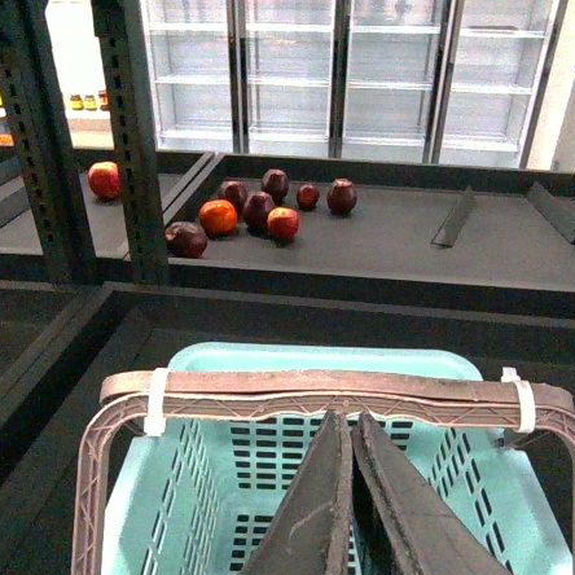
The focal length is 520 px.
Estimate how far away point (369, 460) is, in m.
0.081
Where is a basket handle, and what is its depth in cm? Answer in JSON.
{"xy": [232, 395], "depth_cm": 27.1}
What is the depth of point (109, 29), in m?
0.649
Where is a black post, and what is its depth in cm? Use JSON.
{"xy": [117, 20], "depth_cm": 64.1}
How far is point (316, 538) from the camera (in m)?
0.065
